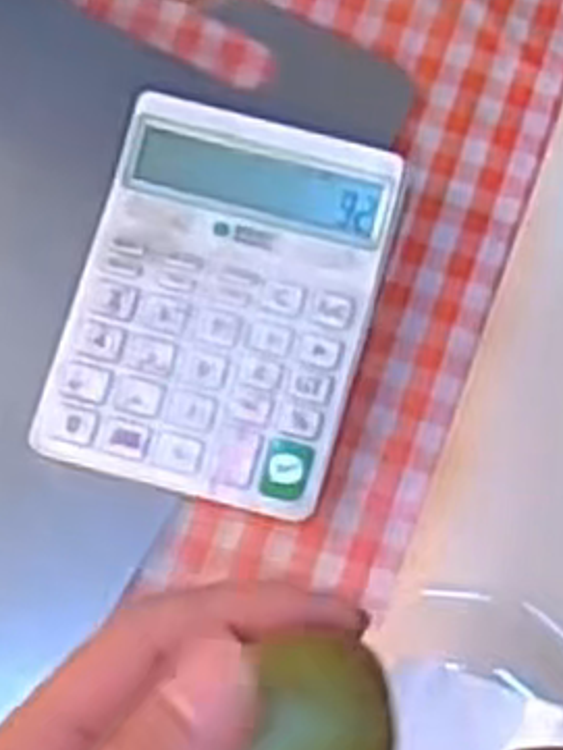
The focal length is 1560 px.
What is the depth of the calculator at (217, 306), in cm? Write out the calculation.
Endpoints: (271, 121), (167, 491)
Real size: about 16.3 cm
Size in the image = sqrt((271 - 167)^2 + (491 - 121)^2) = 384 px
Distance = focal length * real size / size in the image = 1560 * 16.3 / 384 = 66.2 cm
